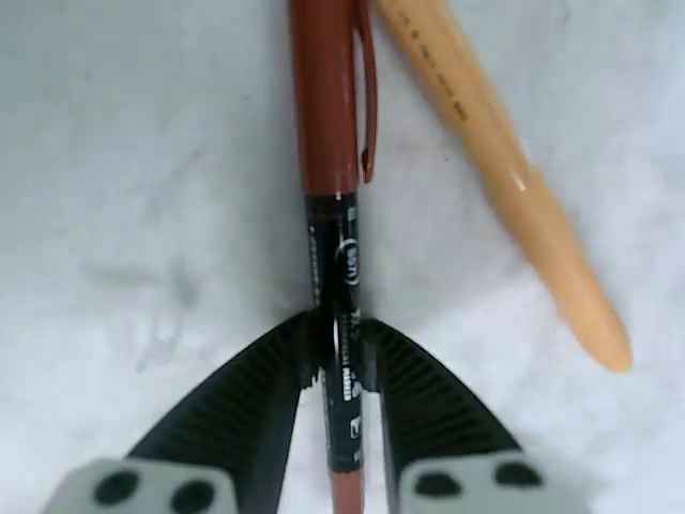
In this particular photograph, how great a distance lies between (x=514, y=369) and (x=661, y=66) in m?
0.09

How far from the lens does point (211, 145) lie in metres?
0.12

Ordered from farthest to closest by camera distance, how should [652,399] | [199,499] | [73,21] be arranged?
[652,399]
[73,21]
[199,499]

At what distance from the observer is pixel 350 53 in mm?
112

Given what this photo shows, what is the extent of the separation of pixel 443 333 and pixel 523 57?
0.257 ft

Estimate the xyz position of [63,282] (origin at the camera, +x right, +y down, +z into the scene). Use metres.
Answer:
(-0.077, 0.007, 0.130)

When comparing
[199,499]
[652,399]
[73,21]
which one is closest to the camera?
[199,499]

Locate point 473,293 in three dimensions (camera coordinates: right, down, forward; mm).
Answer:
(36, 11, 143)

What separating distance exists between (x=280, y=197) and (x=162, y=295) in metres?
0.04

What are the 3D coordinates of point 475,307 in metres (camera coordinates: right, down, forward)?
(0.037, 0.015, 0.144)

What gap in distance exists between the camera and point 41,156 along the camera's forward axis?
11.7cm

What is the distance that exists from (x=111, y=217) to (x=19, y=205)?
0.071 feet

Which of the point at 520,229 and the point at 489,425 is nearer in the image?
the point at 489,425

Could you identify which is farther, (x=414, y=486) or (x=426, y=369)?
(x=426, y=369)

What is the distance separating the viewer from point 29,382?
140 millimetres

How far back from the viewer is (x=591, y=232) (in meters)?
0.14

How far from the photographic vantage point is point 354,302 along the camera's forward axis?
0.409ft

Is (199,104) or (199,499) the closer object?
(199,499)

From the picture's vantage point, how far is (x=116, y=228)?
0.13m

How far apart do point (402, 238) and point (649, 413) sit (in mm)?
106

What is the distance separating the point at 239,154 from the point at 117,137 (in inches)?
1.14

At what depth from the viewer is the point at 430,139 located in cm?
12.5

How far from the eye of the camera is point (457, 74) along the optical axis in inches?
4.47
